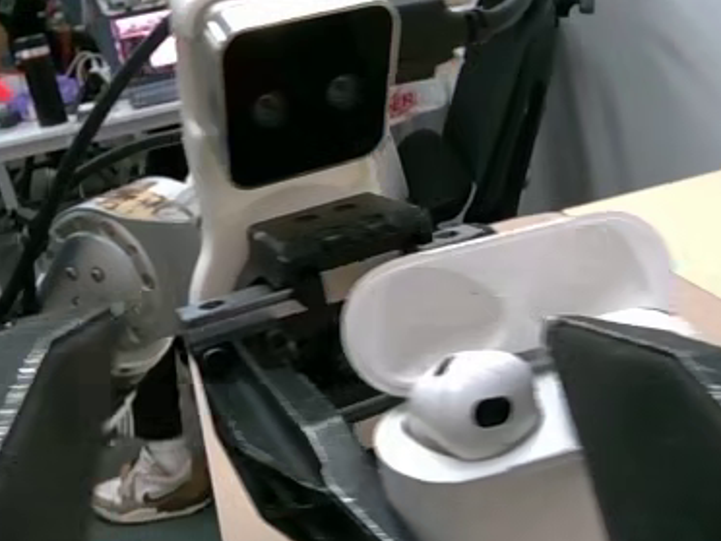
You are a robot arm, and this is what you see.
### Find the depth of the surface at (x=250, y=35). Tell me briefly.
Around 6.0 inches.

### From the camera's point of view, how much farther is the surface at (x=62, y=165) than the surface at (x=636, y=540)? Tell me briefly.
7.0 inches more distance.

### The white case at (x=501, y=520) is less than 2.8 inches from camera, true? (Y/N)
N.

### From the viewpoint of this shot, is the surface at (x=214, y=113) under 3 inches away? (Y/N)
N.

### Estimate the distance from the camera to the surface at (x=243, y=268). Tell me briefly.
The camera is 7.3 inches from the surface at (x=243, y=268).

